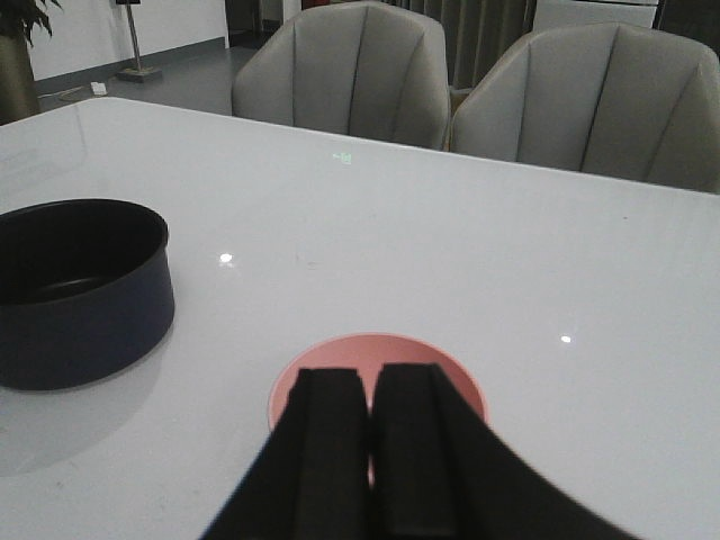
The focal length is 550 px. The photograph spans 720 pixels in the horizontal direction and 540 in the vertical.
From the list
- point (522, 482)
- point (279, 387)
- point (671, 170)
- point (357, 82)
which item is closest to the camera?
point (522, 482)

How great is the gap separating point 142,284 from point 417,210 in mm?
382

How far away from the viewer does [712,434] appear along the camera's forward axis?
40.4cm

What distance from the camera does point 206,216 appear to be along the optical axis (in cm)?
68.4

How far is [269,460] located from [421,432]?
0.026 metres

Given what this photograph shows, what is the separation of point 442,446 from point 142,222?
1.553ft

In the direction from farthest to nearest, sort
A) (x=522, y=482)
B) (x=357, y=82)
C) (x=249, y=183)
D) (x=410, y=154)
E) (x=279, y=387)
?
(x=357, y=82)
(x=410, y=154)
(x=249, y=183)
(x=279, y=387)
(x=522, y=482)

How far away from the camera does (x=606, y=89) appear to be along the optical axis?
104.6 centimetres

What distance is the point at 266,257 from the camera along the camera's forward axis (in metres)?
0.605

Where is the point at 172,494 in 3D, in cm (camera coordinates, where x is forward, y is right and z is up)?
(35.2, -11.6, -15.0)

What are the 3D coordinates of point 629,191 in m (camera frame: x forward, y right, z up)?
(0.773, 0.378, 0.090)

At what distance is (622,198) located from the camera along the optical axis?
75.4cm

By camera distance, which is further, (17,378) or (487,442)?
(17,378)

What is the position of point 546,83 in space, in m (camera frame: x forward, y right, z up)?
(1.066, 0.363, 0.331)

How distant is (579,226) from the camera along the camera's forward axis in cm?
68.0

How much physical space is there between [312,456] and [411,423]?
0.019 m

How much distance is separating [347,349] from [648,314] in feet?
1.024

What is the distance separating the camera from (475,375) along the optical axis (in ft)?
1.484

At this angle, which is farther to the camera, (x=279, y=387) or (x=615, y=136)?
(x=615, y=136)

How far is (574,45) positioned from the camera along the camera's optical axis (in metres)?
1.051

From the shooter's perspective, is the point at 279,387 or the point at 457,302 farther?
the point at 457,302

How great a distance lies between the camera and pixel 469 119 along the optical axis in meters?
1.055

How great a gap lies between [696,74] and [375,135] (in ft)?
1.979
